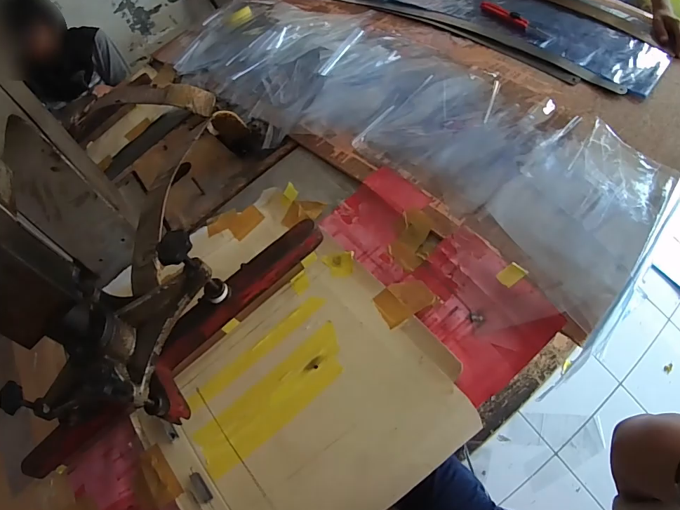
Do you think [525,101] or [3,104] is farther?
[525,101]

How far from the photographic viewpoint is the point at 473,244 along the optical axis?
0.47 m

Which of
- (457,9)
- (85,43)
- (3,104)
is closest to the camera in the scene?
(3,104)

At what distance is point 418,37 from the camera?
0.70 meters

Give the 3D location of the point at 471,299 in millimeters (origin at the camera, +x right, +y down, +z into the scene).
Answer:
(140, 47, 443)

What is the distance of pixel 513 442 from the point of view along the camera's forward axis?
108.5cm

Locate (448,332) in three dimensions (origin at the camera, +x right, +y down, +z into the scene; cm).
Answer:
(11.3, 7.9, 43.4)

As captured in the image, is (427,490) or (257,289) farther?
(427,490)

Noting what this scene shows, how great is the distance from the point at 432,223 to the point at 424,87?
245mm

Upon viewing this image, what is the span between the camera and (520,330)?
1.360 feet

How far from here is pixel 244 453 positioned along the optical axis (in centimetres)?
41.2

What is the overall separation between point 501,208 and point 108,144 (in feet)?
2.66

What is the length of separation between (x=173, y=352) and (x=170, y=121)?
1.812ft

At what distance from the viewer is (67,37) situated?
906 millimetres

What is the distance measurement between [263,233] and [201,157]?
9.57 inches

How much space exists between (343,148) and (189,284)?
0.31 metres

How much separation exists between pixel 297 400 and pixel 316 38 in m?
0.64

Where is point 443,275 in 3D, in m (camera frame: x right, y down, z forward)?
(0.113, 0.022, 0.465)

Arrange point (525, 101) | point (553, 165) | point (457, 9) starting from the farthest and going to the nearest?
point (457, 9) → point (525, 101) → point (553, 165)

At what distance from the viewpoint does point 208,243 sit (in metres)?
0.58

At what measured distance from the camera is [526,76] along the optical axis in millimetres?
592

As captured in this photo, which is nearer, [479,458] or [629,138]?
[629,138]

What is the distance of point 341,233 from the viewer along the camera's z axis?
0.54 meters
